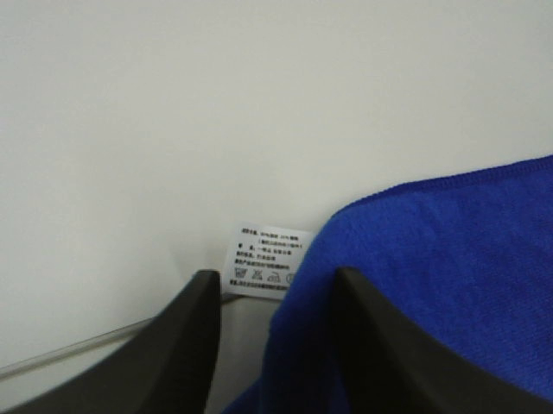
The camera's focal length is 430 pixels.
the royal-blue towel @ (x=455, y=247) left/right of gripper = Right
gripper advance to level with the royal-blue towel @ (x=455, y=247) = 46 mm
